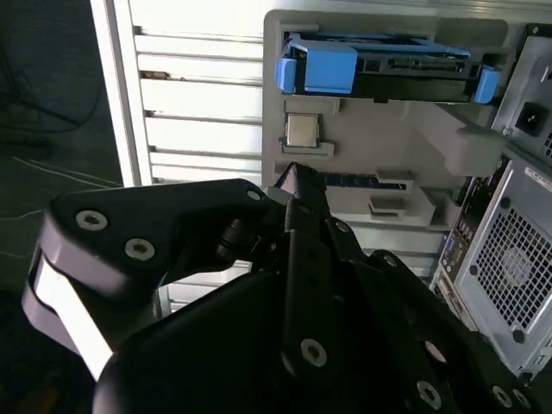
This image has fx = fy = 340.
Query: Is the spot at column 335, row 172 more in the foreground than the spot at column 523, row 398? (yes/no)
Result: No.
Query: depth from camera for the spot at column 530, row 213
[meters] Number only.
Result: 0.280
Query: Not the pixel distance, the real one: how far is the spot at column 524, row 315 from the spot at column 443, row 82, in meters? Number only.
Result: 0.217
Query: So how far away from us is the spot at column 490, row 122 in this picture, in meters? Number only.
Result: 0.347
